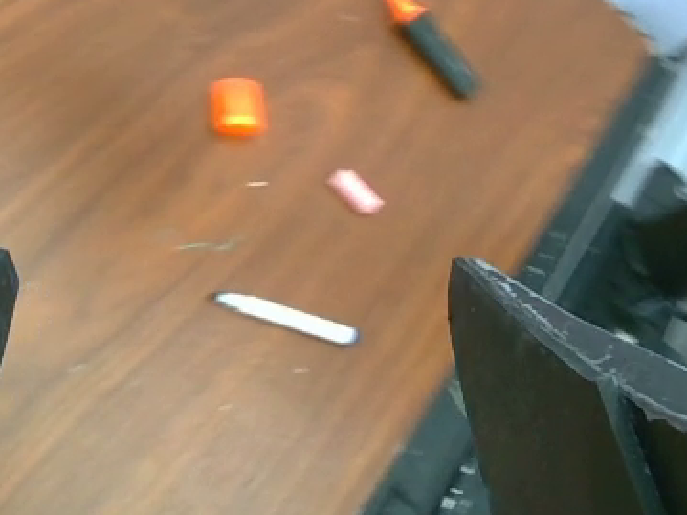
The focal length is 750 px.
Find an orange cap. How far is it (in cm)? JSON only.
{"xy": [238, 100], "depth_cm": 45.3}
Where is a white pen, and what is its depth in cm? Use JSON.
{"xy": [259, 307], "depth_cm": 40.8}
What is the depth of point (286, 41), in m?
0.508
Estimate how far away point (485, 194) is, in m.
0.525
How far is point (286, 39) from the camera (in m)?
0.509
